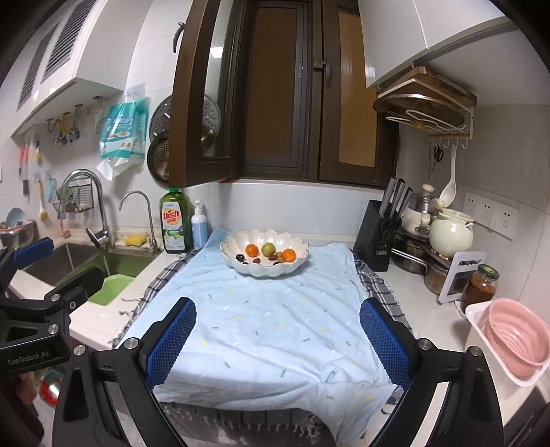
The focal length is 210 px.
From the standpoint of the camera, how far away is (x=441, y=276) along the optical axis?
1.653 feet

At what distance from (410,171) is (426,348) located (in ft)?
2.912

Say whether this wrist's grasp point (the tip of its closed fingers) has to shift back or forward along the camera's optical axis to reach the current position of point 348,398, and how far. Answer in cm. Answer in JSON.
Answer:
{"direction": "forward", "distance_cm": 11.2}

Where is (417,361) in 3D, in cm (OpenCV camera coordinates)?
(5.4, 4.8, 5.8)

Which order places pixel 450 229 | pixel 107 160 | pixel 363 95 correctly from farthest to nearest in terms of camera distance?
pixel 363 95
pixel 107 160
pixel 450 229

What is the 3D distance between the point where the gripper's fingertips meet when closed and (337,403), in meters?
0.261

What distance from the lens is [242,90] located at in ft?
2.287

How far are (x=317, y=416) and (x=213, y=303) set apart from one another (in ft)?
1.156

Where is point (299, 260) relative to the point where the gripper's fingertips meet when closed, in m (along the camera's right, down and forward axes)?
(0.059, 0.030, 0.462)

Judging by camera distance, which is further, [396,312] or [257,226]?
[257,226]

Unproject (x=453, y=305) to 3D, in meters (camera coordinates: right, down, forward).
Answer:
(0.549, 0.214, 0.467)

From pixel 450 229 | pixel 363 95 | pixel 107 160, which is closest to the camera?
pixel 450 229

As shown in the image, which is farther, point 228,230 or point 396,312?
point 228,230

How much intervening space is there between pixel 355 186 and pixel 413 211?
0.883 ft

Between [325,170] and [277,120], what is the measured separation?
1.004ft

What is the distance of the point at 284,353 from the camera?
1.143 ft

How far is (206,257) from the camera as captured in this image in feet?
2.339

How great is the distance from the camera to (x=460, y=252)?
0.416m

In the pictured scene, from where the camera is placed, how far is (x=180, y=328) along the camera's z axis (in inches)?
3.48

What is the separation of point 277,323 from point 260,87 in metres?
0.906

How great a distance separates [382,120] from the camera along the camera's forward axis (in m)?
0.731

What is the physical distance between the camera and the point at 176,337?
0.273ft

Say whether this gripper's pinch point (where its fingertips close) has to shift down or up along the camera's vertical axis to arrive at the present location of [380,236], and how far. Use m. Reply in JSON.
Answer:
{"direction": "up", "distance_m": 0.038}

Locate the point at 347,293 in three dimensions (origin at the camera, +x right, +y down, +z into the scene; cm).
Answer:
(19.2, 15.5, 54.8)

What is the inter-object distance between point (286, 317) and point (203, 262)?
35.5 cm

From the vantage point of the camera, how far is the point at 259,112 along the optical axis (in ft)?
2.642

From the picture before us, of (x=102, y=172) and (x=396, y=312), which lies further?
(x=102, y=172)
